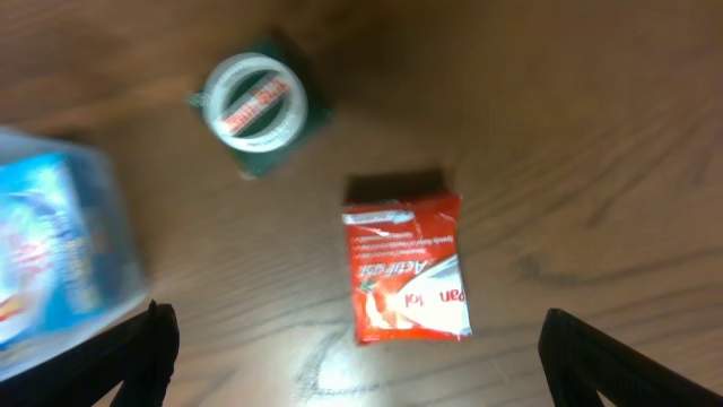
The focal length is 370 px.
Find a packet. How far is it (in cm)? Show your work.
Location: (408, 289)
Edges: (401, 202), (411, 338)
Apparent size = sqrt((411 - 401)^2 + (338 - 202)^2) = 136 px
True size ≈ 8.0 cm
Distance from the camera = focal length * true size / apparent size = 370 * 8.0 / 136 = 21.8 cm
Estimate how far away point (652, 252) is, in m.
0.245
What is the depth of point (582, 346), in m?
0.078
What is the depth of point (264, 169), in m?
0.230
